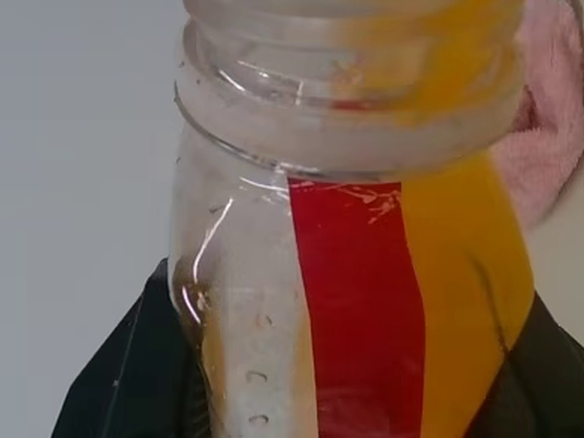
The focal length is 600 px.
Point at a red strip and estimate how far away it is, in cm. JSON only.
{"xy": [364, 299], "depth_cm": 6.4}
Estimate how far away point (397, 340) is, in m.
0.06
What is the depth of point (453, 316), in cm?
6.4
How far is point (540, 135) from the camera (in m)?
0.35
